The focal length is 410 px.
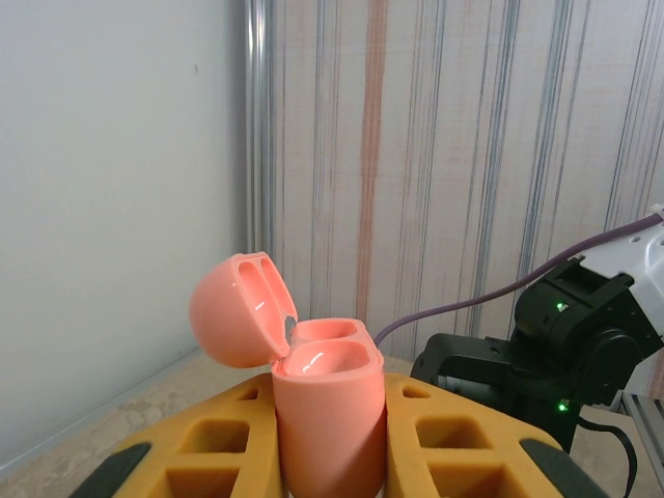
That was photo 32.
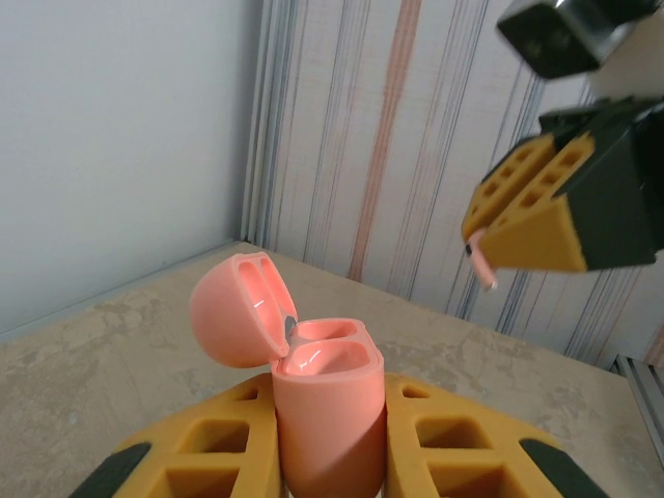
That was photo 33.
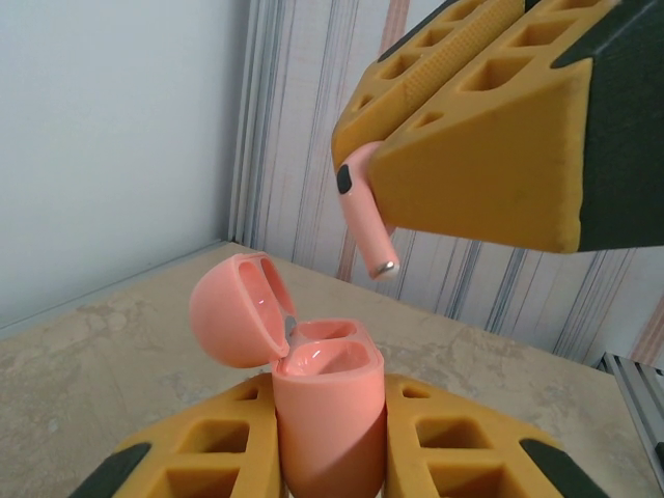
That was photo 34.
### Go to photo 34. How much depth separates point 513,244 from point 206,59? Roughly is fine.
66 centimetres.

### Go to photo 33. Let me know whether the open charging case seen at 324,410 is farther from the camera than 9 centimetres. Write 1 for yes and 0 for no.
0

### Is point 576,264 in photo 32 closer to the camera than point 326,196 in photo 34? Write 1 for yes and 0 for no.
1

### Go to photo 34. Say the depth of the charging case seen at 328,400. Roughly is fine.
7 centimetres.

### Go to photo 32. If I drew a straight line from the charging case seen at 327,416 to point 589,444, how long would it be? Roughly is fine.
65 centimetres.

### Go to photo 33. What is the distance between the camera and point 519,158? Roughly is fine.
21 centimetres.

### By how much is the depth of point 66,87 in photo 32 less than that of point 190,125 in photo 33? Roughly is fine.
18 centimetres.

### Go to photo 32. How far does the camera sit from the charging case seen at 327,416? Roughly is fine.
7 centimetres.

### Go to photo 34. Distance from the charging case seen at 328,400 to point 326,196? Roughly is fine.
74 centimetres.

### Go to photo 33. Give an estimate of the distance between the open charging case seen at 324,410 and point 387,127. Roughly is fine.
72 centimetres.

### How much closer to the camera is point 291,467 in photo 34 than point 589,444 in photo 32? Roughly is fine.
48 centimetres.

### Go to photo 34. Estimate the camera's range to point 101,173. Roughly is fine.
62 centimetres.

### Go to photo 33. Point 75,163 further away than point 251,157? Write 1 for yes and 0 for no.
0

